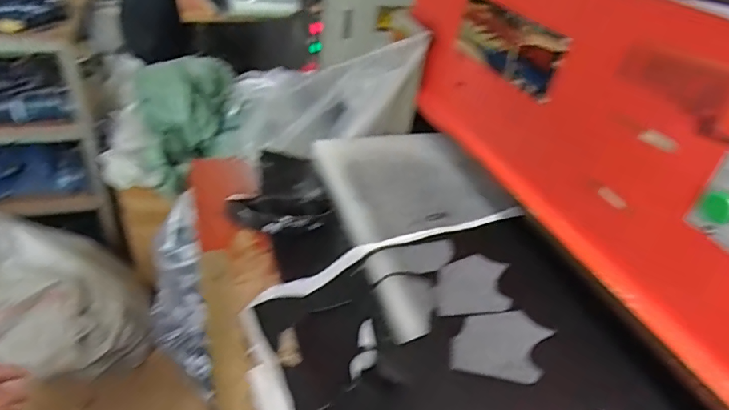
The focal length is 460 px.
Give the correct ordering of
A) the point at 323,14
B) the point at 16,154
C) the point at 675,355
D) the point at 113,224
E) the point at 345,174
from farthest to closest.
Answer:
the point at 113,224, the point at 16,154, the point at 323,14, the point at 345,174, the point at 675,355

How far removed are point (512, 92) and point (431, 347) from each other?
1.538 ft

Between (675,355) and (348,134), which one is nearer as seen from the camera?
(675,355)

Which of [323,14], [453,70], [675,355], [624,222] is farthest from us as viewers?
[323,14]

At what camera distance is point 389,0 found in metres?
1.370

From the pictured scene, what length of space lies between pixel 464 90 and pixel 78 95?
1225 millimetres

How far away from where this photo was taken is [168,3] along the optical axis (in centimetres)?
214.2

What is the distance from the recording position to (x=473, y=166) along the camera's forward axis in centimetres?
90.6

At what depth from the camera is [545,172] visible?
29.48 inches

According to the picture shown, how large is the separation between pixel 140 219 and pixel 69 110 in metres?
0.401

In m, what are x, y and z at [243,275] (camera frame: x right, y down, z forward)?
(-0.170, 0.099, 0.652)

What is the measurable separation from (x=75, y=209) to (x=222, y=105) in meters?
0.632

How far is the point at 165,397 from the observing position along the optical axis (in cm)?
150.0

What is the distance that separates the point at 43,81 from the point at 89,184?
0.389 m

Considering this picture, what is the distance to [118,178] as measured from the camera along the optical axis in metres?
1.478

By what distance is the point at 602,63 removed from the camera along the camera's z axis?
64.3 cm

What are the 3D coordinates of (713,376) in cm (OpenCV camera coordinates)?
(38.3, 18.9, 50.8)

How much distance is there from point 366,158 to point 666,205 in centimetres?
48.7

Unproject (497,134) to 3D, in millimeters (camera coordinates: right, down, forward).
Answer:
(245, -131, 853)

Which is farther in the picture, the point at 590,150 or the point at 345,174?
the point at 345,174

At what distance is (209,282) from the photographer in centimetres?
60.7

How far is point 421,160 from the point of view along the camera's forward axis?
2.975 ft

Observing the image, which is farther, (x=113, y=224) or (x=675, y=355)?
(x=113, y=224)
